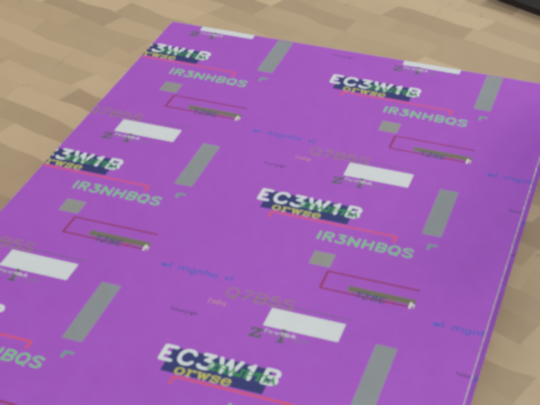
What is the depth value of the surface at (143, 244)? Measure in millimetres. It's 378 millimeters away.
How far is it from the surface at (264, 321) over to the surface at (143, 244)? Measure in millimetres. It comes to 50 millimeters.
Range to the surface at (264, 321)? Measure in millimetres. Looks like 349 millimeters.
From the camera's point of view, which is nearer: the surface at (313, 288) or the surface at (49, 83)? I'd say the surface at (313, 288).
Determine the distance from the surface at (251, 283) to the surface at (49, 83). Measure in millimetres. That's roughly 165 millimeters.
